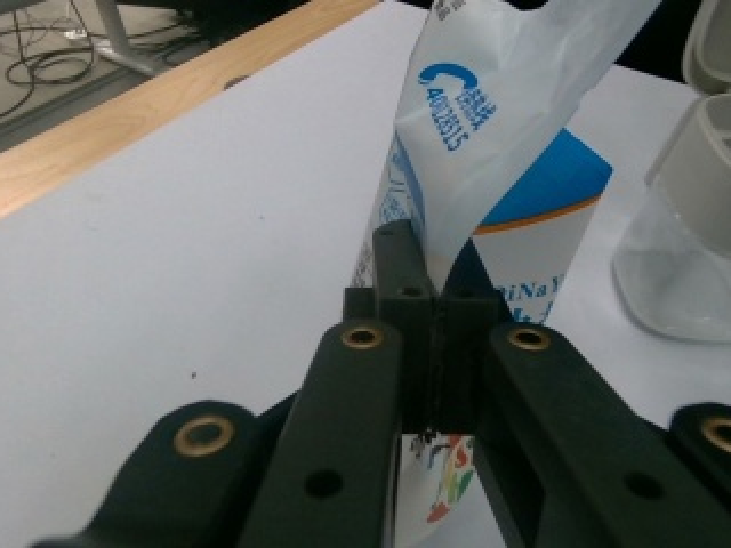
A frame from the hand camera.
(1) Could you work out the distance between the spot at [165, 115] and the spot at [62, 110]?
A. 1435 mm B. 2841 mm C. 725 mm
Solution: A. 1435 mm
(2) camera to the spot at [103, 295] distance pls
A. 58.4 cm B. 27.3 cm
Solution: B. 27.3 cm
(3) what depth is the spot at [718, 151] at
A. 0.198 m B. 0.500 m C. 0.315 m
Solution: A. 0.198 m
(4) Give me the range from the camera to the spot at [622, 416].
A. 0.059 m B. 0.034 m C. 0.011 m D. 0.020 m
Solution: A. 0.059 m
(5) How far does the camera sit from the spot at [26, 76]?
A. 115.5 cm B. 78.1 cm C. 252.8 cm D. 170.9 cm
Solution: D. 170.9 cm
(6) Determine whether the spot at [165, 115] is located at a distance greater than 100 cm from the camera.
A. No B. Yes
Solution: A. No
